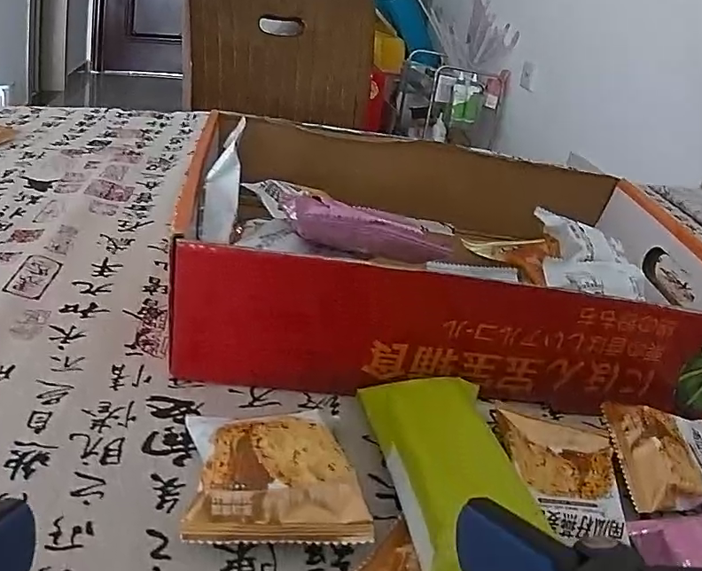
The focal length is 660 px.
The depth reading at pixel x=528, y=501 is 20 cm.
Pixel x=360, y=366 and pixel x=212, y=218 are 10 cm apart.
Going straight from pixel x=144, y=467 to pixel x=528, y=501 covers 14 cm.
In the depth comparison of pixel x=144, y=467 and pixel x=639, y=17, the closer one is pixel x=144, y=467.
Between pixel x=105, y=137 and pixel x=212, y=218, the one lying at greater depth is pixel x=105, y=137.
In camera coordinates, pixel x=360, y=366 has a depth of 29 cm.
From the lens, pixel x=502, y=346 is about 29 cm away.
